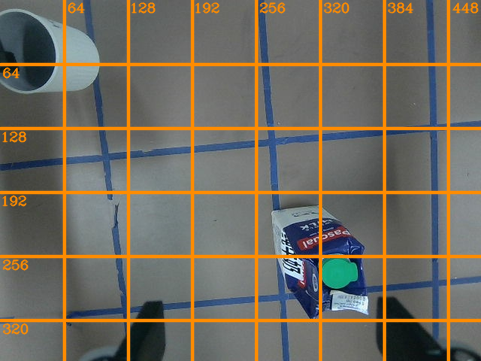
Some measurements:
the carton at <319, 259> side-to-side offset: right by 0.065 m
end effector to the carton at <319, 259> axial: 0.183 m
